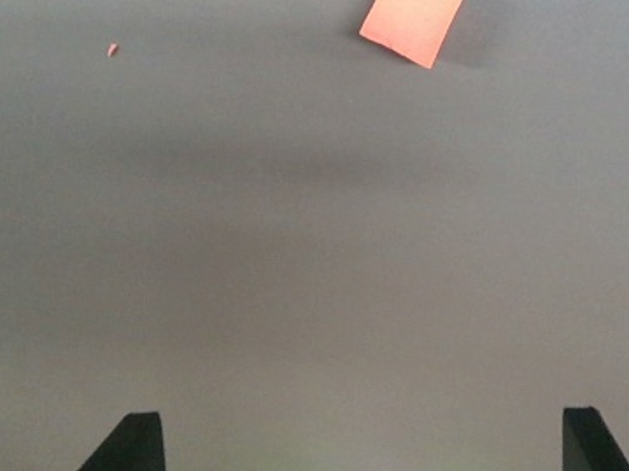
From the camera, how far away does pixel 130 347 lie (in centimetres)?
73.3

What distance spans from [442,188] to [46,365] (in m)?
0.46

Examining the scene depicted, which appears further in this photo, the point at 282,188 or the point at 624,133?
the point at 282,188

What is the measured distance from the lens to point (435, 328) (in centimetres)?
65.7

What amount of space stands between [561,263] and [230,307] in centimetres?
32.2

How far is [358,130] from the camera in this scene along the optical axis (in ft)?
1.95

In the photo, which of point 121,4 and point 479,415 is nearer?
point 121,4

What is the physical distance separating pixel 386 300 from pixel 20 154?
0.37 meters

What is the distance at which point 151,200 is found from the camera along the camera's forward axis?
662 mm

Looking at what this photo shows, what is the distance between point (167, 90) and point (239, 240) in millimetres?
153

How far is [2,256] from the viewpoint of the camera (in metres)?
0.72

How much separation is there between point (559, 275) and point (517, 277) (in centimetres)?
3.9

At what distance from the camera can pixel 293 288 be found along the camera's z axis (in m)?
0.67

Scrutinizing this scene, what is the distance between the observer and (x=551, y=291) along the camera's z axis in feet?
2.03

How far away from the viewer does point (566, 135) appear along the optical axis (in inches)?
22.01

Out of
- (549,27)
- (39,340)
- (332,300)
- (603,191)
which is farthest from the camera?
(39,340)

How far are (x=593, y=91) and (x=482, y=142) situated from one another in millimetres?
103

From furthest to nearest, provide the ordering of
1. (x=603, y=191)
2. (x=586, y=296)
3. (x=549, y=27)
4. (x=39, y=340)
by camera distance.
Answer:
(x=39, y=340) > (x=586, y=296) > (x=603, y=191) > (x=549, y=27)

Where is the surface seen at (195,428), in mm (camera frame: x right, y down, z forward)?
(-122, 201, 758)

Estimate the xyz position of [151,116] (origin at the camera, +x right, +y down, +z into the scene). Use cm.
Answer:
(-14.5, -10.8, 62.9)

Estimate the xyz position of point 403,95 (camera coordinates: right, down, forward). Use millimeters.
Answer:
(77, -121, 575)

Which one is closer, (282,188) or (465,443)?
(282,188)

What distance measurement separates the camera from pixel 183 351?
0.72 metres
